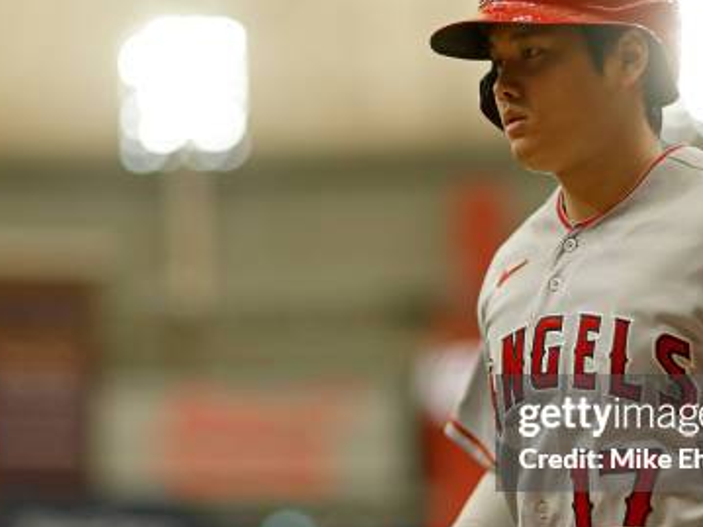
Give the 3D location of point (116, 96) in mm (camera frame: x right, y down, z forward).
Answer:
(-3134, -2220, 45597)

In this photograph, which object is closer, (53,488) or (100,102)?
(53,488)

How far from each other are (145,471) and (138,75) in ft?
17.9

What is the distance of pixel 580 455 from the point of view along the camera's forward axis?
4.85m

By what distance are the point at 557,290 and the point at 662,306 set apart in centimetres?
37

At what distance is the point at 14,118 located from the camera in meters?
45.5

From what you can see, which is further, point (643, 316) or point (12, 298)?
point (12, 298)

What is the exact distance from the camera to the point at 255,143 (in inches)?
1798

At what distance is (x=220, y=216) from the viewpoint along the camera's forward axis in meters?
46.2

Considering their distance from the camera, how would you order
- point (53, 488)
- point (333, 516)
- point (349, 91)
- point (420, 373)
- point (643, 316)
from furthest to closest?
point (349, 91) > point (420, 373) > point (333, 516) > point (53, 488) > point (643, 316)

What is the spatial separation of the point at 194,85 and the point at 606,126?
3942cm

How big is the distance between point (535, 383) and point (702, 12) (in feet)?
121

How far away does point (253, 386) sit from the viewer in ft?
152

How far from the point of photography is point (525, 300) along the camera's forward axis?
5.24 metres

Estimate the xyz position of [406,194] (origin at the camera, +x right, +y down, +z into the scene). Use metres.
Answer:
(0.75, -0.93, 46.42)

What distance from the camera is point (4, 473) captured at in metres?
19.4

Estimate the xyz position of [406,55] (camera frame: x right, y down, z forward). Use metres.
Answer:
(0.73, -2.77, 45.56)

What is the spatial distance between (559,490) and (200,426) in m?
33.3

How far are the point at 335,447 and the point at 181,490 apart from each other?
381 centimetres

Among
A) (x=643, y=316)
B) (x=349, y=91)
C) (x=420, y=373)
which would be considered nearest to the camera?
(x=643, y=316)

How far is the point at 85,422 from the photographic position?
20.6 meters

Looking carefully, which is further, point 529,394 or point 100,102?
point 100,102

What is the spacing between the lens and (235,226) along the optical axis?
46.2 m
